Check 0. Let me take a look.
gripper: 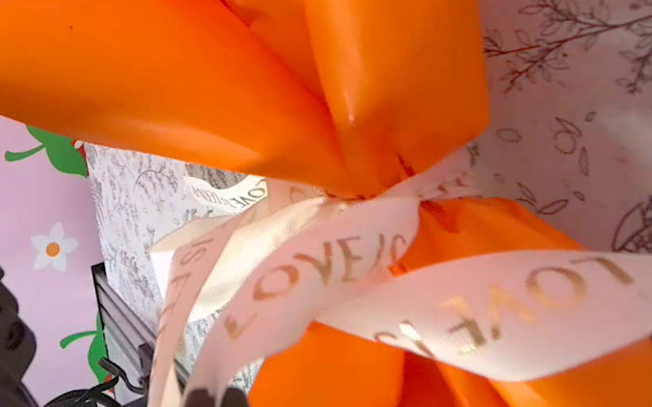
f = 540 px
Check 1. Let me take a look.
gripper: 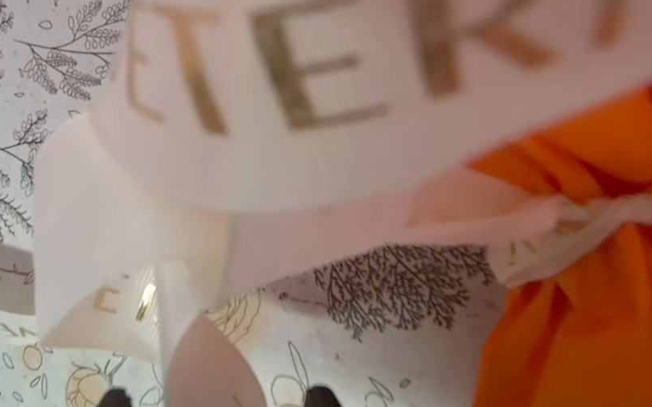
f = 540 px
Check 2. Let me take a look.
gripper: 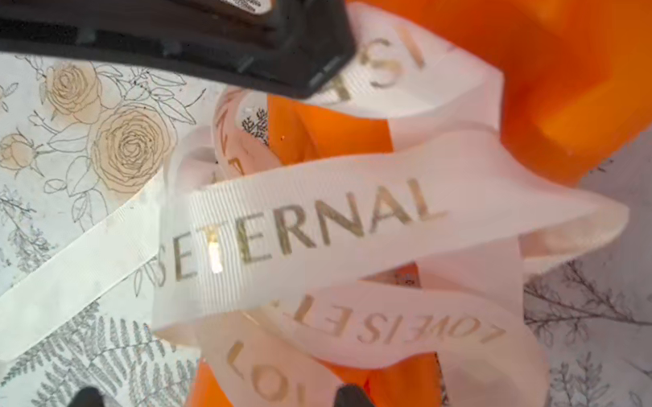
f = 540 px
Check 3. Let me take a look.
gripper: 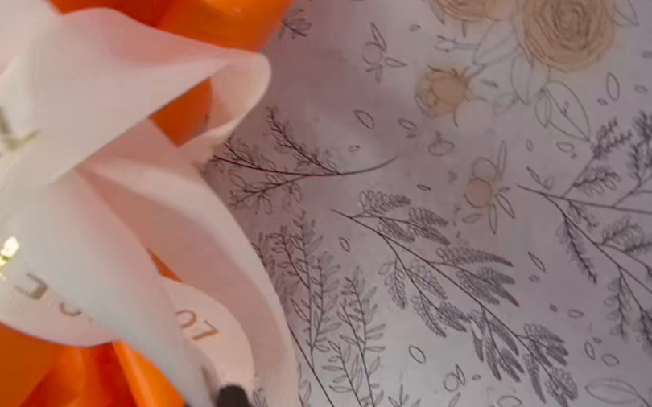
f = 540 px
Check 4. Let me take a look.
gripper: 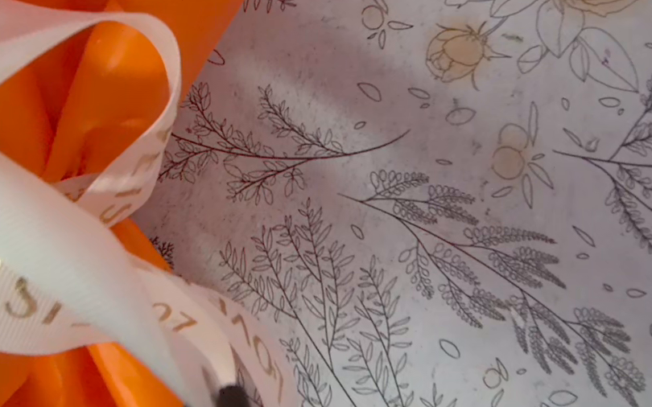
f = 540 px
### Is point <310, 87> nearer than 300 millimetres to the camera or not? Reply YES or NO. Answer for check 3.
YES

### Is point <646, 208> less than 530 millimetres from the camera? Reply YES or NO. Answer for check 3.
YES

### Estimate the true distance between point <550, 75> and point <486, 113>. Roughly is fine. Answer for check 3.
About 29 millimetres, straight-line.

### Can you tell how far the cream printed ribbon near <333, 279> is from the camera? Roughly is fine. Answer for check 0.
124 millimetres, roughly.

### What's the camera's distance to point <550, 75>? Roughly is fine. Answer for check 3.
I'd estimate 225 millimetres.

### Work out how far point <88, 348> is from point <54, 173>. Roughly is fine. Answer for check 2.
Estimated: 73 millimetres.

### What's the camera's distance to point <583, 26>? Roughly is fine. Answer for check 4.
Its depth is about 195 millimetres.

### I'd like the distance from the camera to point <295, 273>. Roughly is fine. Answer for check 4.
Depth: 192 millimetres.

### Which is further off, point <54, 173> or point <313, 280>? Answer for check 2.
The more distant is point <54, 173>.

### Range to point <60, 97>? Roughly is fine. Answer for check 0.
Estimated at 139 millimetres.

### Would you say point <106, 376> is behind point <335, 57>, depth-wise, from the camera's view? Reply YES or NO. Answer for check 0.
YES

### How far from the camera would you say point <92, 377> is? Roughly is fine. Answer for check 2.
Approximately 229 millimetres.

